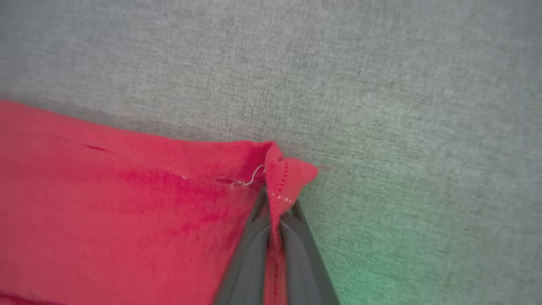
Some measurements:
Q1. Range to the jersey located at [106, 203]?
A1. 101 millimetres

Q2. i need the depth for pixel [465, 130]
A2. 90 millimetres

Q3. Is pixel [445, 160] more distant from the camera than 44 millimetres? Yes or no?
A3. Yes

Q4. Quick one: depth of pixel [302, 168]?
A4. 87 millimetres

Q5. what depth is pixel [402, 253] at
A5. 91 millimetres

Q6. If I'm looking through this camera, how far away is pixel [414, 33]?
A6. 95 millimetres

